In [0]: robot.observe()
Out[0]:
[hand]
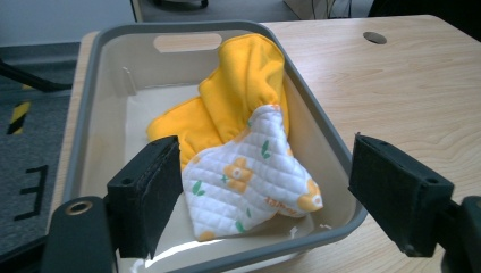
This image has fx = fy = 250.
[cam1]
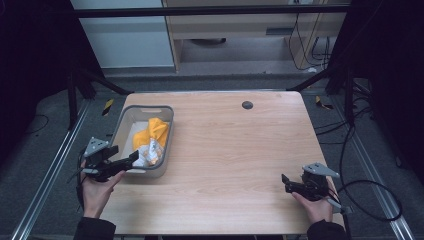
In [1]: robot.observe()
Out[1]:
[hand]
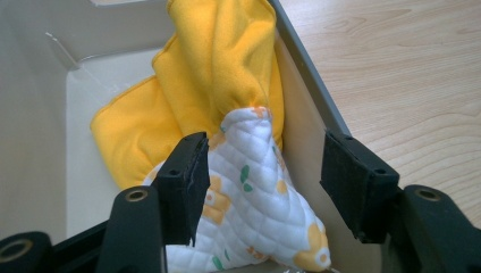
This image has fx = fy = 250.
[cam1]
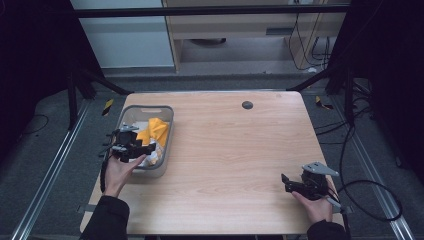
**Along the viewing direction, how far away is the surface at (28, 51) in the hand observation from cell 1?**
Approximately 191 mm

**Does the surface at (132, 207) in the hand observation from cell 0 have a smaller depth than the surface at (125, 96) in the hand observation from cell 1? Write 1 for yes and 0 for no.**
1

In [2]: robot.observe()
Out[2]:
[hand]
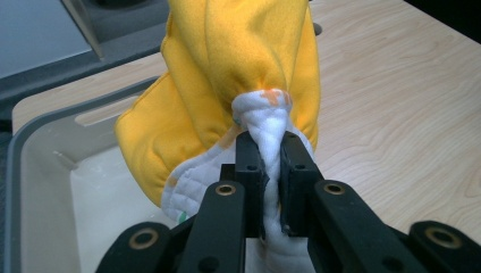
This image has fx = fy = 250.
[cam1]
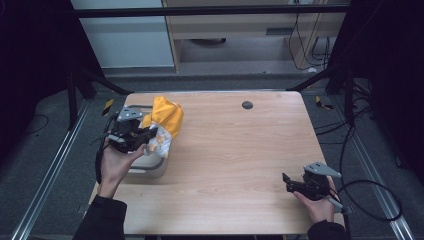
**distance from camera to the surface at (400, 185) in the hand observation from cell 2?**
Approximately 316 mm

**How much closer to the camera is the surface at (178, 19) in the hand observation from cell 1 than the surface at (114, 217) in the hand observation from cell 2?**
157 mm

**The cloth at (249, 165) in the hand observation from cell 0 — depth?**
Approximately 212 mm

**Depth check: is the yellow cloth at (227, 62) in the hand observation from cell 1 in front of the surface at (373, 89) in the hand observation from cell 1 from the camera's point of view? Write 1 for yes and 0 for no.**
1

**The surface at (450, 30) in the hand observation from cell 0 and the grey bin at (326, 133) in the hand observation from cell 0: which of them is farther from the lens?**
The surface at (450, 30) in the hand observation from cell 0

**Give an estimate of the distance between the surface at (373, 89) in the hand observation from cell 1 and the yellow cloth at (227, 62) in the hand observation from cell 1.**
Approximately 202 mm

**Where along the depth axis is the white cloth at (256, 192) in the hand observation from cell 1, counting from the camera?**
Approximately 121 mm

